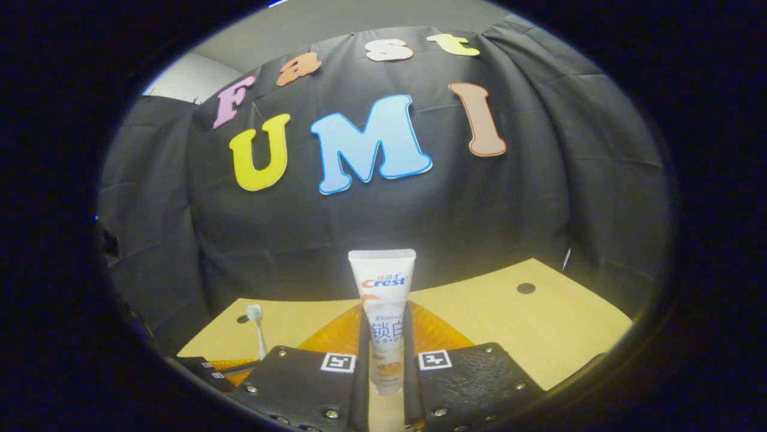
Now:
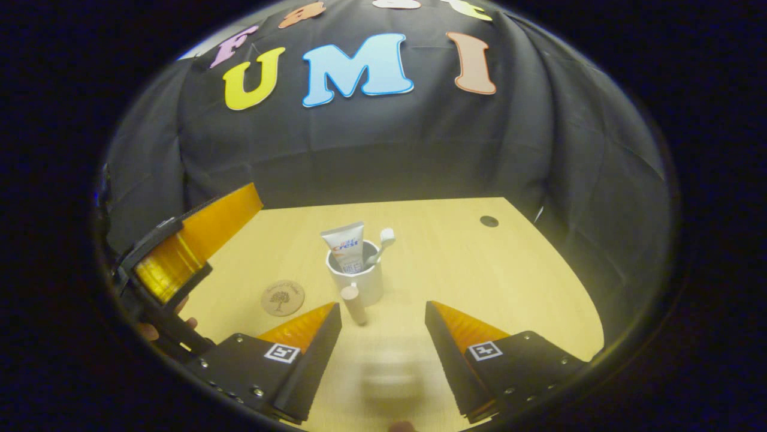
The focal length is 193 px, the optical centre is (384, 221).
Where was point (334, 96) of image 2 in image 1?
[352, 181]
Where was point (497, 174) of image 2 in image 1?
[523, 236]
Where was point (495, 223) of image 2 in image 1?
[532, 288]
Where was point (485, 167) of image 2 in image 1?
[512, 234]
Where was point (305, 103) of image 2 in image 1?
[322, 190]
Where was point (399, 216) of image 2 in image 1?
[441, 305]
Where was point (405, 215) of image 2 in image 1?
[446, 303]
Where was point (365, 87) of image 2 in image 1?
[383, 170]
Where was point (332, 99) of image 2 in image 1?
[350, 185]
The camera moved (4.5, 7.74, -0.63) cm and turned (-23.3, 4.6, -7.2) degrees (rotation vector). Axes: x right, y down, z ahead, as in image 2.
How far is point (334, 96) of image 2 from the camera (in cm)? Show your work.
Match in image 1: (352, 181)
Lens distortion: too large to triangulate
Depth by eye ≈ 46.0 cm
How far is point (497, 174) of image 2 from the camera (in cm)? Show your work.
Match in image 1: (523, 236)
Lens distortion: too large to triangulate
Depth by eye ≈ 57.4 cm
